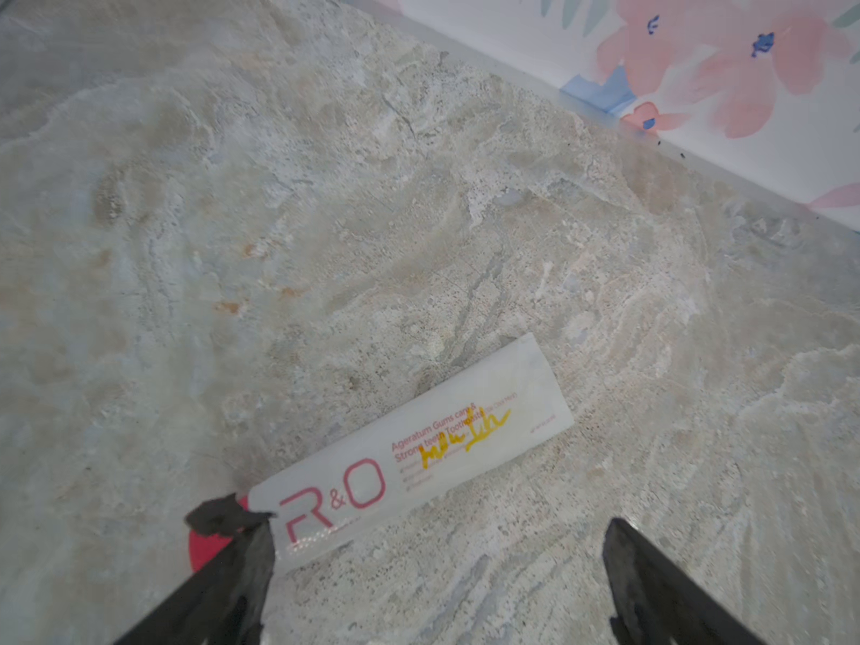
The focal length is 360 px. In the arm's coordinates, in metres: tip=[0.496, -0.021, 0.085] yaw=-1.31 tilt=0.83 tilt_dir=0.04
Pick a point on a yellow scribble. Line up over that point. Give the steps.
Yellow scribble: at (463, 442)
Going straight down, the gripper lands at: (414, 506)
Gap right in the picture ≈ 0.021 m
Gap up in the picture ≈ 0.022 m
Picture right, in the arm's axes = (cos(yaw), sin(yaw)) = (cos(-1.31), sin(-1.31)) = (0.258, -0.966)
Picture up, in the arm's axes = (-sin(yaw), cos(yaw)) = (0.966, 0.258)
Move = gap right × picture right + gap up × picture up = 0.021 × (0.258, -0.966) + 0.022 × (0.966, 0.258) = (0.027, -0.015) m
Goal = tip + move = (0.496, -0.021) + (0.027, -0.015) = (0.523, -0.036) m
Length of the move = √(0.027² + (-0.015)²) = 0.031 m
Lined up to begin with (within 0.02 m)? 0.031 ≥ 0.02, so no
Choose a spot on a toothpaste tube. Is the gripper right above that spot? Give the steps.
Toothpaste tube: at (413, 452)
Going straight down, the gripper lands at: (414, 506)
Gap right in the picture ≈ -0.001 m
Gap up in the picture ≈ 0.019 m
Picture right, in the arm's axes = (cos(yaw), sin(yaw)) = (cos(-1.31), sin(-1.31)) = (0.258, -0.966)
Picture up, in the arm's axes = (-sin(yaw), cos(yaw)) = (0.966, 0.258)
Move = gap right × picture right + gap up × picture up = -0.001 × (0.258, -0.966) + 0.019 × (0.966, 0.258) = (0.018, 0.006) m
Goal = tip + move = (0.496, -0.021) + (0.018, 0.006) = (0.514, -0.015) m
Length of the move = √(0.018² + 0.006²) = 0.019 m
Lined up (within 0.02 m)? 0.019 < 0.02, so yes
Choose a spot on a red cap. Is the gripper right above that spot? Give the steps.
Red cap: at (197, 550)
Going straight down, the gripper lands at: (414, 506)
Gap right in the picture ≈ -0.071 m
Gap up in the picture ≈ -0.009 m
Picture right, in the arm's axes = (cos(yaw), sin(yaw)) = (cos(-1.31), sin(-1.31)) = (0.258, -0.966)
Picture up, in the arm's axes = (-sin(yaw), cos(yaw)) = (0.966, 0.258)
Move = gap right × picture right + gap up × picture up = -0.071 × (0.258, -0.966) + (-0.009) × (0.966, 0.258) = (-0.027, 0.066) m
Goal = tip + move = (0.496, -0.021) + (-0.027, 0.066) = (0.469, 0.045) m
Length of the move = √((-0.027)² + 0.066²) = 0.071 m
Lined up (within 0.02 m)? 0.071 ≥ 0.02, so no
